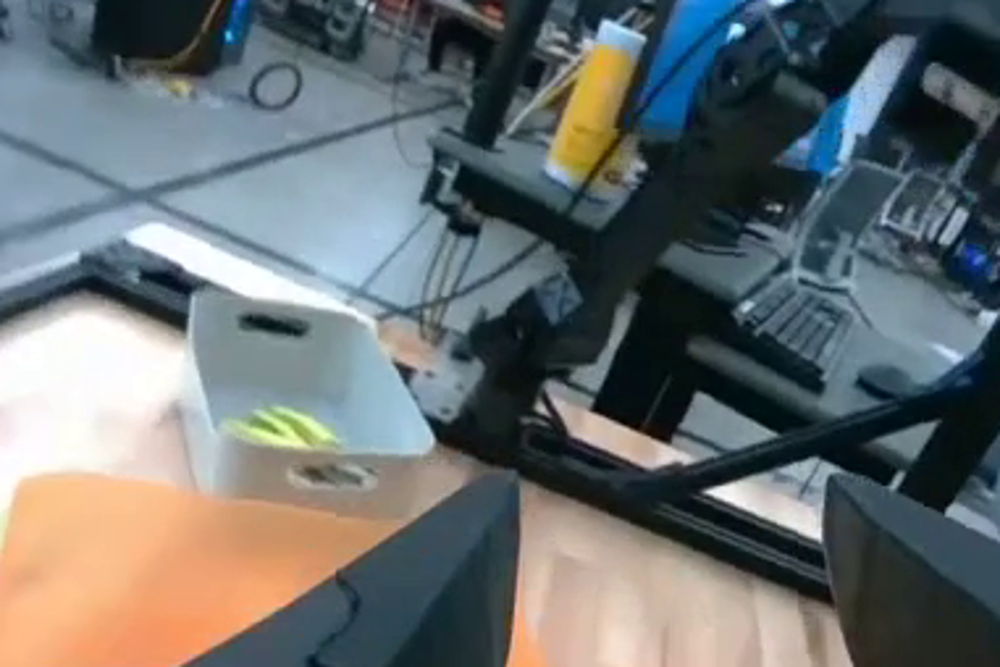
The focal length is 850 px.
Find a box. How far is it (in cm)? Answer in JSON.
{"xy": [276, 353], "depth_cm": 66.6}
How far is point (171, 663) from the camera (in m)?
0.433
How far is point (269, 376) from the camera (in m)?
0.668
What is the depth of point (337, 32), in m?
4.273
